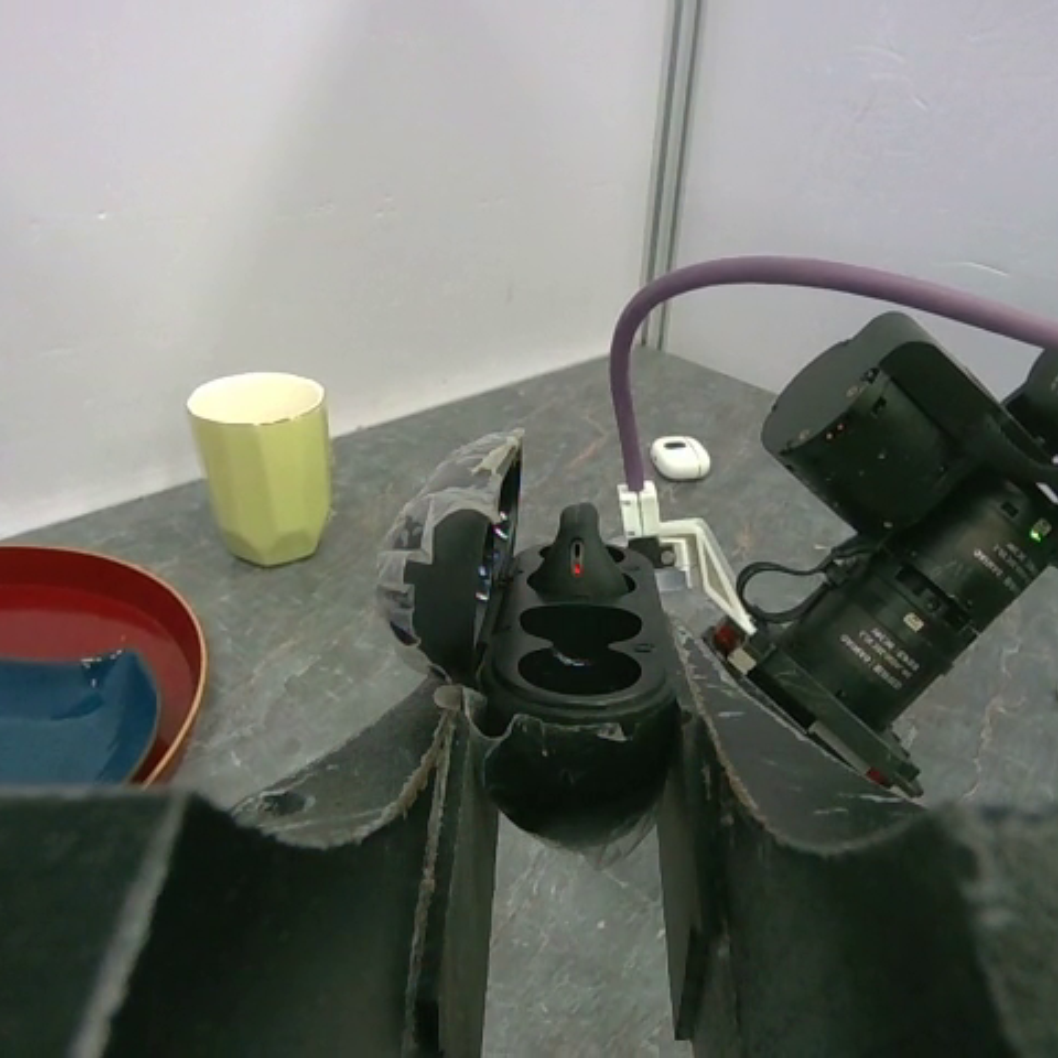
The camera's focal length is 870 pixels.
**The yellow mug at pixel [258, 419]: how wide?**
7.6 cm

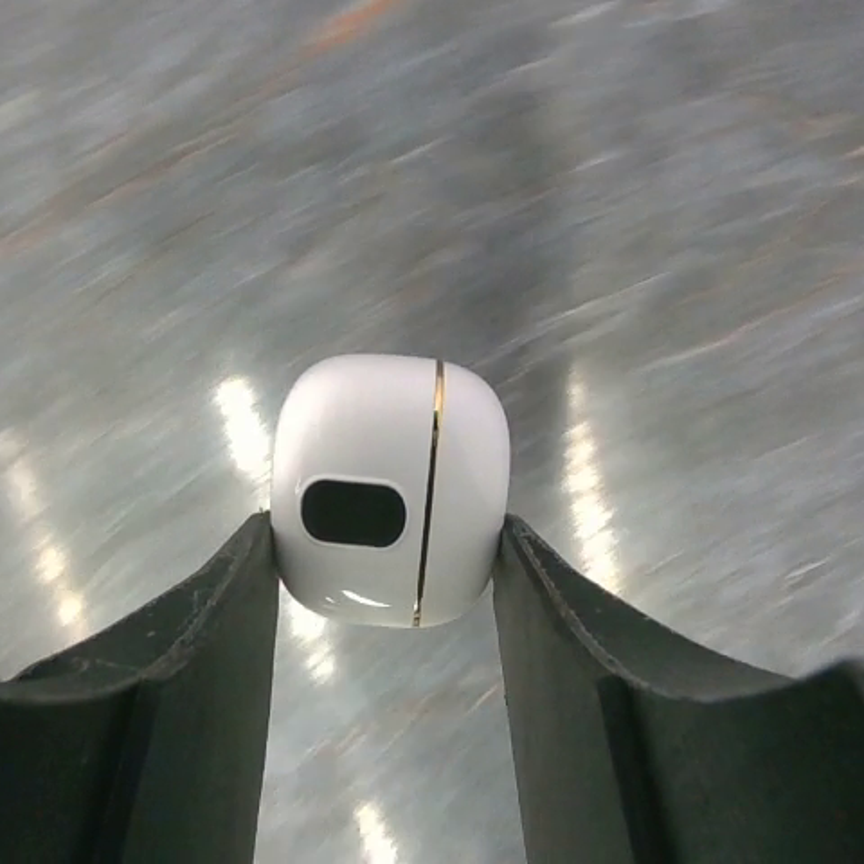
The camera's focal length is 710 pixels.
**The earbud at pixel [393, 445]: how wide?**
4.3 cm

